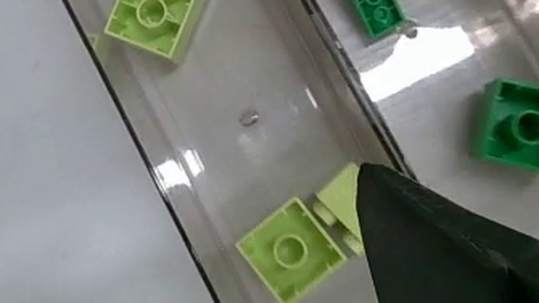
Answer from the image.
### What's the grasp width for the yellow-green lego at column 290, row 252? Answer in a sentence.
The yellow-green lego at column 290, row 252 has a width of 0.032 meters.

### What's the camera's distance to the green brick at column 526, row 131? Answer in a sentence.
The green brick at column 526, row 131 sits 0.243 meters from the camera.

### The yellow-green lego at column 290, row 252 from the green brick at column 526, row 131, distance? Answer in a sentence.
distance from the yellow-green lego at column 290, row 252 to the green brick at column 526, row 131 is roughly 0.103 meters

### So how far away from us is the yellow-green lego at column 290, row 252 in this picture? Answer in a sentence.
Measured from the camera, the yellow-green lego at column 290, row 252 is 0.252 meters away.

